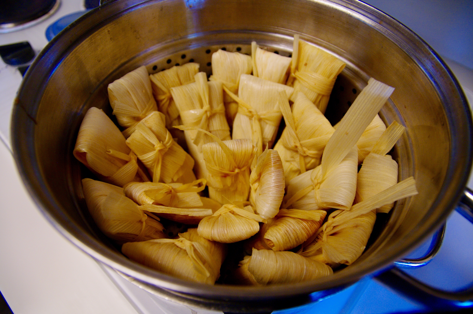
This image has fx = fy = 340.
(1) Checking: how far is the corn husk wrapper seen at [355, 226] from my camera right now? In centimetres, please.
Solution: 26.9
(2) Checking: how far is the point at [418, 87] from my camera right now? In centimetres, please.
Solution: 29.0
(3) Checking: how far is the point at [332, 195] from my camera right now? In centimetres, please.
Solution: 27.0
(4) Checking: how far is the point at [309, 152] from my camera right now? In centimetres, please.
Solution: 32.3
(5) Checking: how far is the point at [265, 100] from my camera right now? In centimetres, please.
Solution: 34.4
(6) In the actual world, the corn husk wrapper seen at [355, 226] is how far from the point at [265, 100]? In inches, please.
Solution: 5.9
